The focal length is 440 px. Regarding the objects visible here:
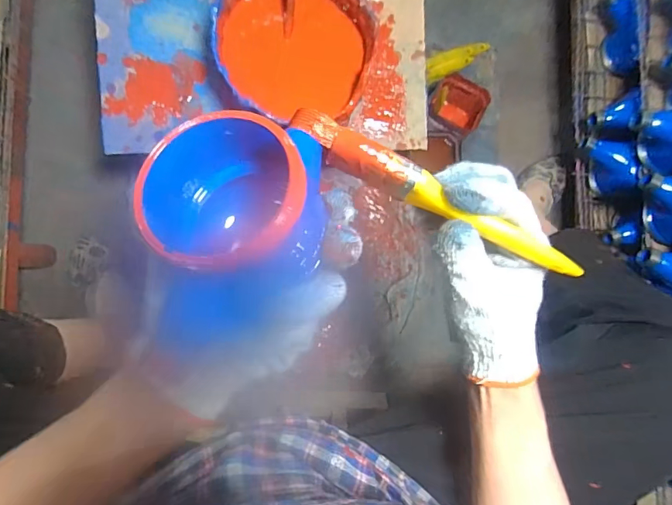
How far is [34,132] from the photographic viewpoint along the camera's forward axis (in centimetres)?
72.0

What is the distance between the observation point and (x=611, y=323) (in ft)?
1.320

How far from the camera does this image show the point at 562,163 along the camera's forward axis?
776mm

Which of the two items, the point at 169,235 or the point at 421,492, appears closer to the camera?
the point at 169,235

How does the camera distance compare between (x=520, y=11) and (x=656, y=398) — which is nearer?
(x=656, y=398)

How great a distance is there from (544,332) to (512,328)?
188mm

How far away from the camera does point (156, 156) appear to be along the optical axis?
20.3cm

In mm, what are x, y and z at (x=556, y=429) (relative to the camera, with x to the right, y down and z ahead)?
(218, 175, 432)

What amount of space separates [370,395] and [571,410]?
348 mm

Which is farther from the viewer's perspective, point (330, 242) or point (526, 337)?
point (526, 337)

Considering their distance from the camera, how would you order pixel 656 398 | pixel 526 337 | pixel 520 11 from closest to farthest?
pixel 526 337 → pixel 656 398 → pixel 520 11

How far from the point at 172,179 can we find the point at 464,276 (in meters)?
0.180

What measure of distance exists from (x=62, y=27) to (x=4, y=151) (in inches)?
10.63

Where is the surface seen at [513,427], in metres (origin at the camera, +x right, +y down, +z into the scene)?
(0.128, 0.127, 0.315)

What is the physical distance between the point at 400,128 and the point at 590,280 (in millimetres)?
277

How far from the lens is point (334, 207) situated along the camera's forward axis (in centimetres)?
24.4

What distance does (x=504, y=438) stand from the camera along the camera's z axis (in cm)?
31.6

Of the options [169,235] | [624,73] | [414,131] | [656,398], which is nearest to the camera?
[169,235]

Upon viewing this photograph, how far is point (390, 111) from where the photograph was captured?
0.534 m

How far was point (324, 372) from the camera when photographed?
70.8 cm

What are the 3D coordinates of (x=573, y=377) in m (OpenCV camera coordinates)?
(0.231, 0.122, 0.424)

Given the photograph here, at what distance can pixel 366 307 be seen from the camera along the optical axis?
2.415 ft

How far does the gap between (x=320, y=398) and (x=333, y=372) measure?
46 mm
